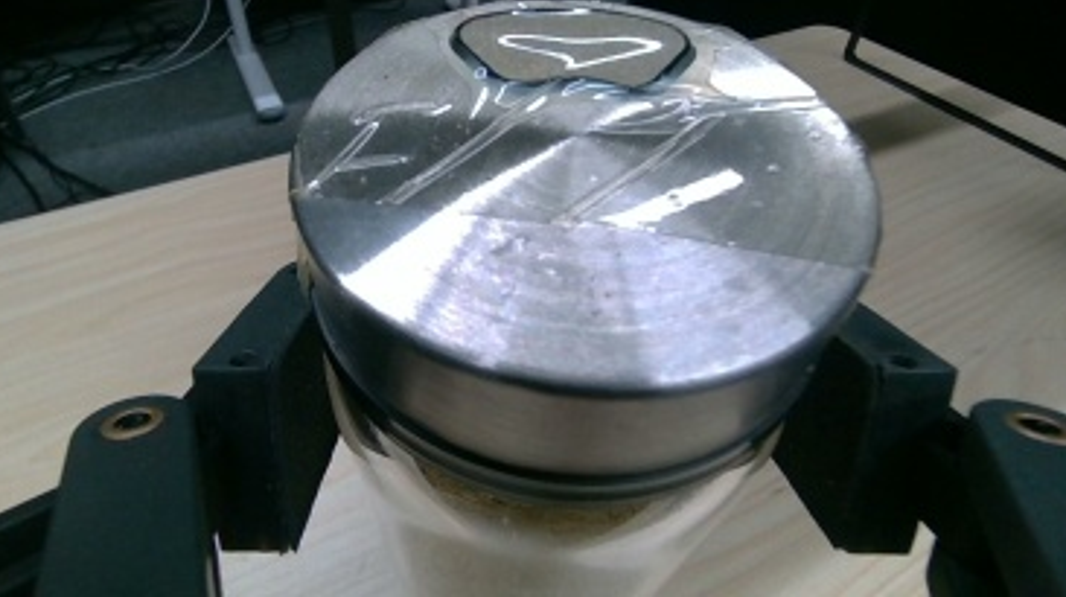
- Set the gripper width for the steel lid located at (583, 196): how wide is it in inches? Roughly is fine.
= 2
